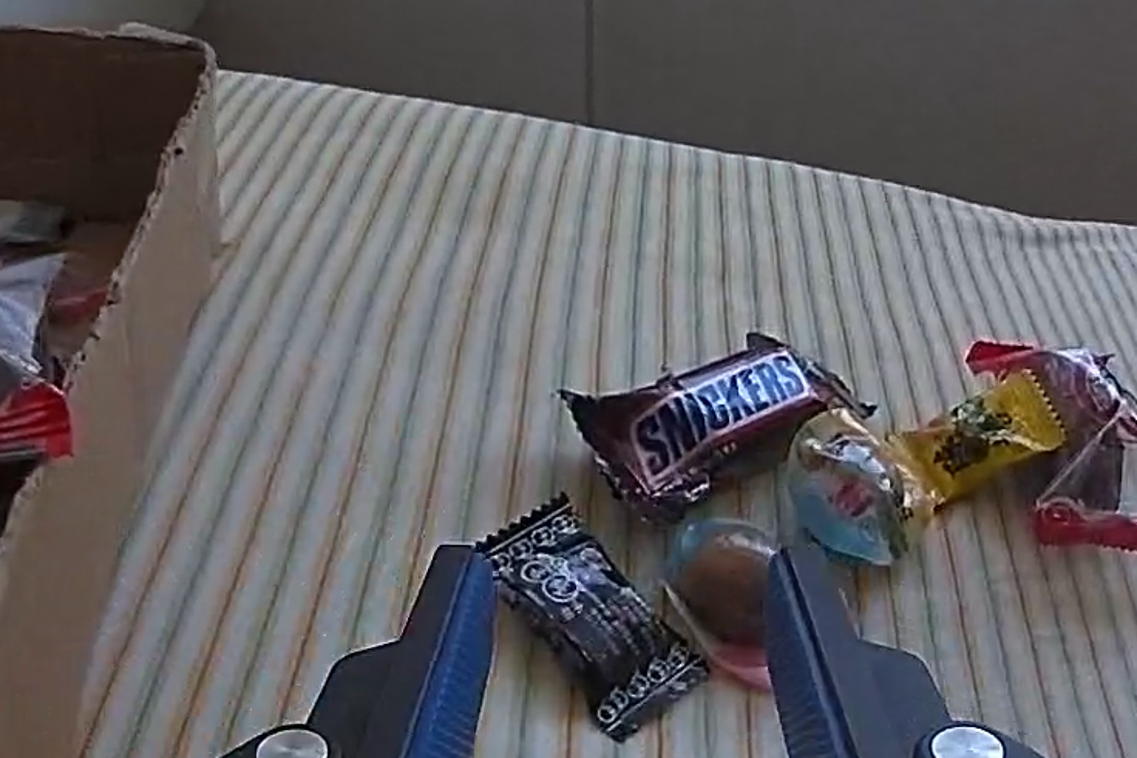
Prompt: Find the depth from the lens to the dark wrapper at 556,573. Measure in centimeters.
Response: 19.4 cm

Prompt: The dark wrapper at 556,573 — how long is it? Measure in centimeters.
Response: 5.1 cm

